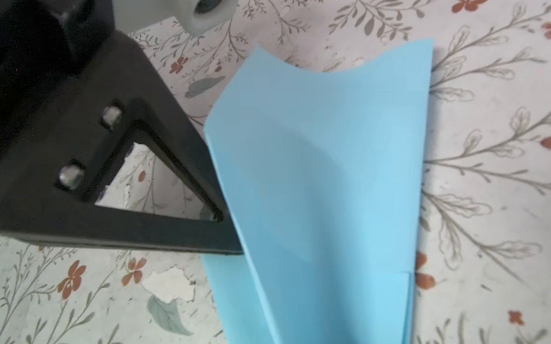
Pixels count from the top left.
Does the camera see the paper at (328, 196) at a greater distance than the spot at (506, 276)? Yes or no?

yes

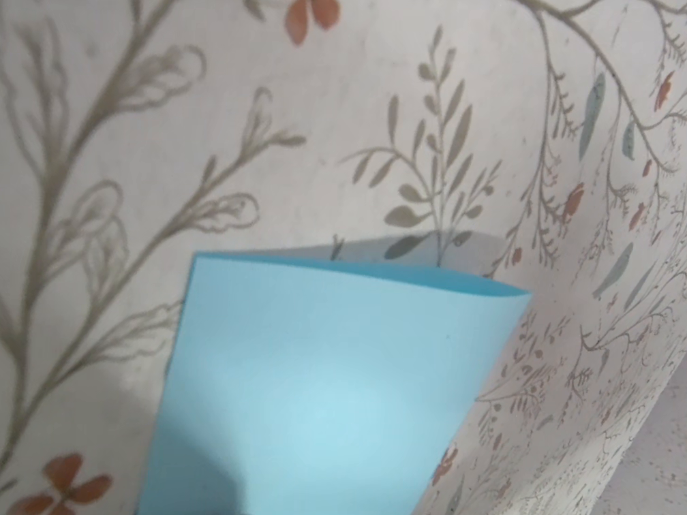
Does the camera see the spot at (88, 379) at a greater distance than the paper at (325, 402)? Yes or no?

no

